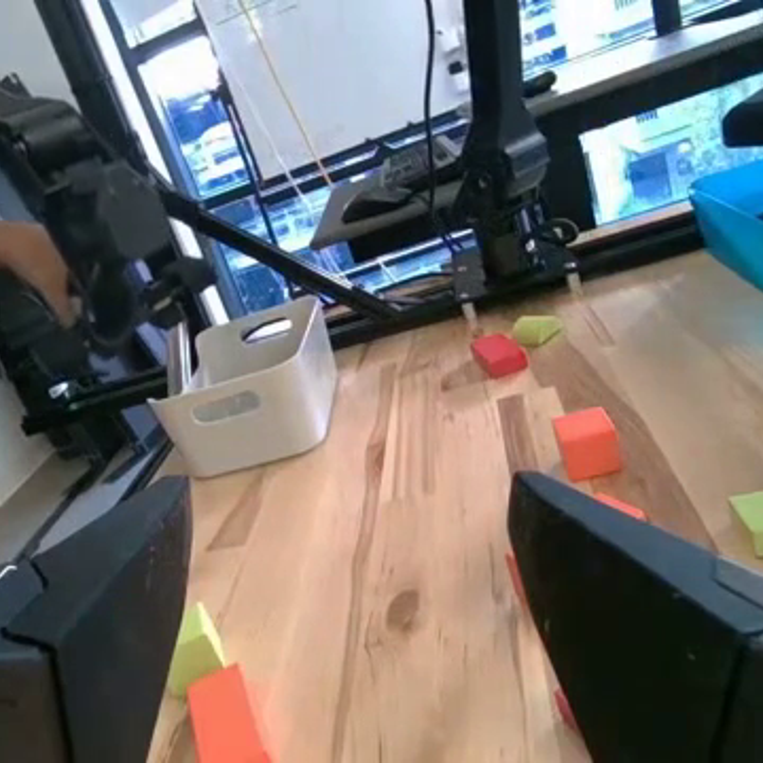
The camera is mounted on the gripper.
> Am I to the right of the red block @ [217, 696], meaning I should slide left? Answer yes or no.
Yes
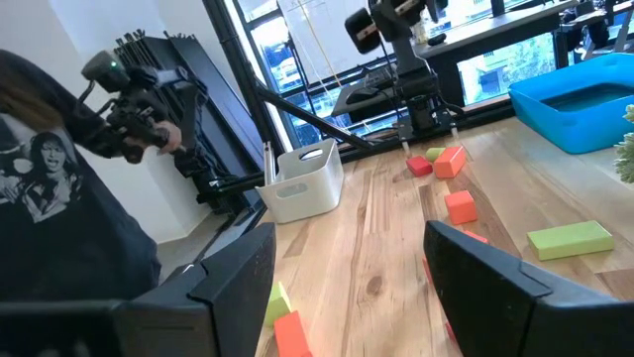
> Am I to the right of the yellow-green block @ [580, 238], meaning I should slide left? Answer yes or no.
No
